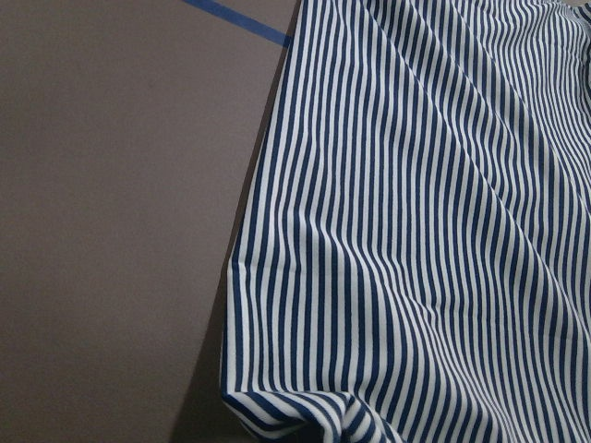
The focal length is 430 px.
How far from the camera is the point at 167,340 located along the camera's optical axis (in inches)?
6.99

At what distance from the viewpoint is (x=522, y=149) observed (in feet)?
0.99

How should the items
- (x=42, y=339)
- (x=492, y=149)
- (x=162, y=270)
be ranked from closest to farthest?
(x=42, y=339) → (x=162, y=270) → (x=492, y=149)

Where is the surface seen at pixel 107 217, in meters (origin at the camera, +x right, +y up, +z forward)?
(-0.081, 0.003, 0.186)

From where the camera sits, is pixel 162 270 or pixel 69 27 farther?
pixel 69 27

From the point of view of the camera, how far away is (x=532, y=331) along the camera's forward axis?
24.9 cm

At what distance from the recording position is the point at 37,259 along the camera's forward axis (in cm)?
17.0

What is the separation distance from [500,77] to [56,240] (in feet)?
0.99

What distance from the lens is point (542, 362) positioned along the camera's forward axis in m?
0.24

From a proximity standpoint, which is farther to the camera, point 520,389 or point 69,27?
point 520,389

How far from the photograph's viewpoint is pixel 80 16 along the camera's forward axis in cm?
21.4

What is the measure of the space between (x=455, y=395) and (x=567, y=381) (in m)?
0.09

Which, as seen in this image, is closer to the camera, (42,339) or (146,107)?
(42,339)

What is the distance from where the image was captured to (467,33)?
313mm

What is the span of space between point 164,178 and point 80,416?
0.10 metres

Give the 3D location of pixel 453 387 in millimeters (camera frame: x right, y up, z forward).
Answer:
(78, -80, 211)

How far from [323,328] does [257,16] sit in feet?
0.61

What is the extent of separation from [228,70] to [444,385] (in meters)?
0.20

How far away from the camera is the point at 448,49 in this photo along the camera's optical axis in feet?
1.00

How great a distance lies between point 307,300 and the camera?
20.2 cm

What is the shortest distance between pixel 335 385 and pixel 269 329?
39 mm

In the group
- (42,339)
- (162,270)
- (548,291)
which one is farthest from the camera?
(548,291)

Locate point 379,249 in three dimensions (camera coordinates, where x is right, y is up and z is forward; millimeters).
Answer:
(44, -14, 228)
